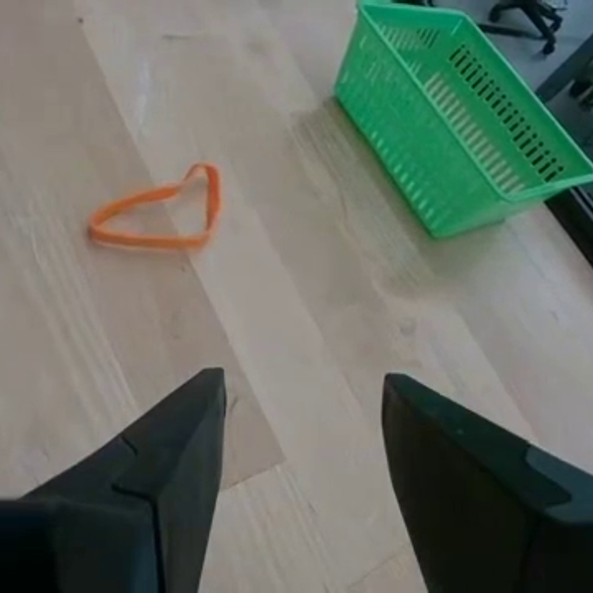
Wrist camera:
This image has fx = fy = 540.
**If the green basket @ (x=414, y=43) were slid straight up to the top edge of the photo, would it still be in the left half? Answer in JSON.**
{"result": "no"}

**Should a stitched panorama frame go on the right or left edge to reveal more space on the side of the gripper opposite the orange strip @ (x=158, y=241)? Answer in JSON.**
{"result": "right"}

**Was the camera aimed too far left to have the orange strip centred? Answer in JSON.**
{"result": "no"}

**In which direction, left or right, would the green basket @ (x=414, y=43) travel across the frame if it were brought toward the middle? Answer in JSON.**
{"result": "left"}

